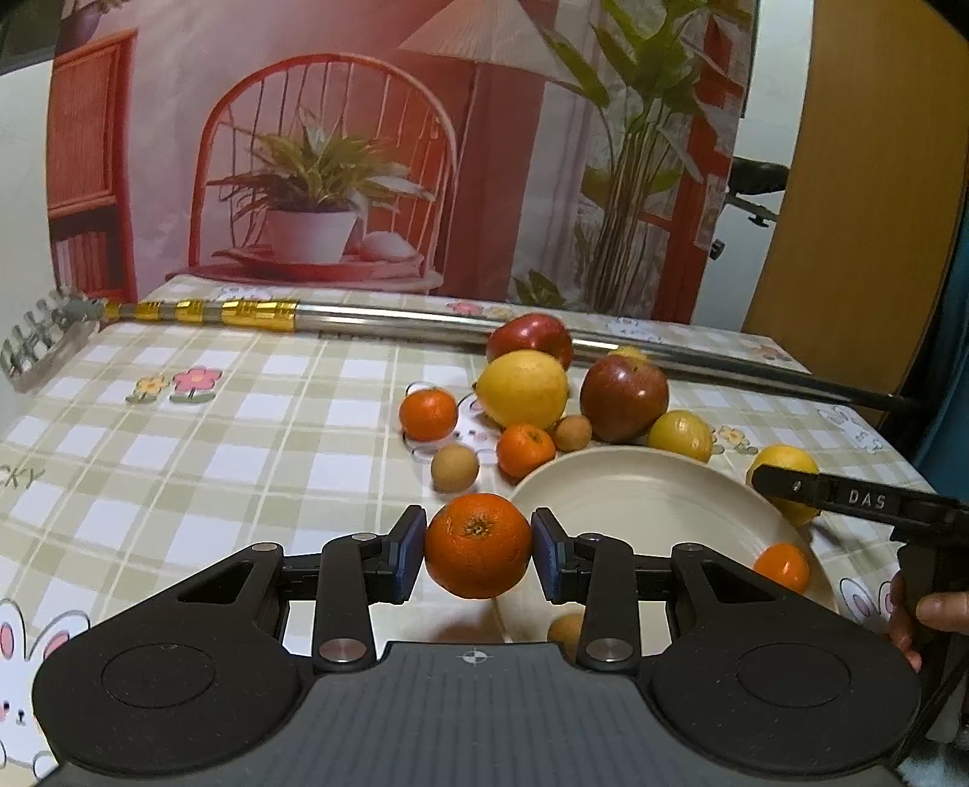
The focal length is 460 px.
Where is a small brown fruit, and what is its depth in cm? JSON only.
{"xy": [455, 465], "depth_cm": 24.4}
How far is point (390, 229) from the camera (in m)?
0.640
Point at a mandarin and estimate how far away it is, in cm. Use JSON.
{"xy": [479, 539], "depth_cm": 12.7}
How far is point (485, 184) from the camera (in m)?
0.625
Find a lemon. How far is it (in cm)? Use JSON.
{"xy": [522, 386], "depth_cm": 28.7}
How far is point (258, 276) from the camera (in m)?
0.635
